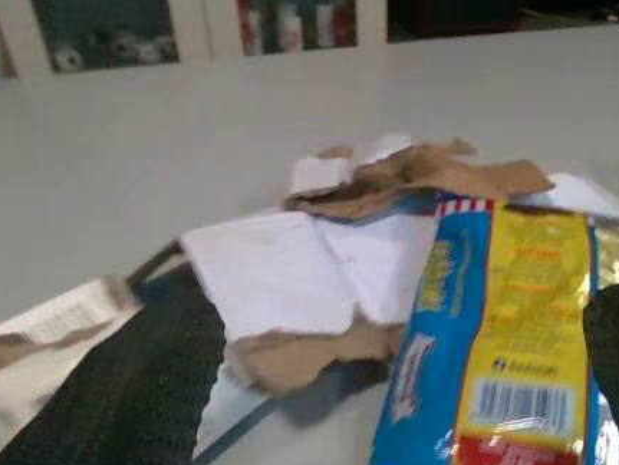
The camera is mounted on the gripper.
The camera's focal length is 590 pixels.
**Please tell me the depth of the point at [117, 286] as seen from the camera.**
about 25.8 cm

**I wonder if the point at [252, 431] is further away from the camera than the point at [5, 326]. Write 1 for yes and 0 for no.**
0

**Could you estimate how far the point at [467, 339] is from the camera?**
about 18.8 cm

